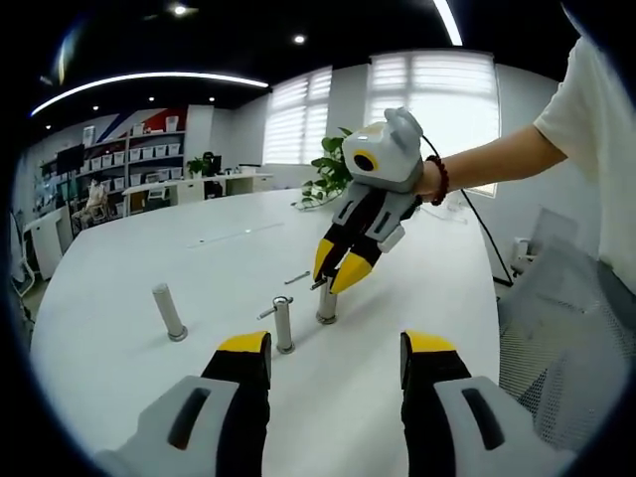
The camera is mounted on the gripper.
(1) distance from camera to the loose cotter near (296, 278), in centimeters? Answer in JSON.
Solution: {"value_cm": 33.0}
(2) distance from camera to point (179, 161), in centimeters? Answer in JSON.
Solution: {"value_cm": 377.4}
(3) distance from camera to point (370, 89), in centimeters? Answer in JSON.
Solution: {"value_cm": 236.9}
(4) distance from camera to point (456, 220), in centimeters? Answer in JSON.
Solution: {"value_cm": 93.8}
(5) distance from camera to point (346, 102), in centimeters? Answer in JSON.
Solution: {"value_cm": 259.7}
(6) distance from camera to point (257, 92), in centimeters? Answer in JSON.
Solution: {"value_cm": 384.2}
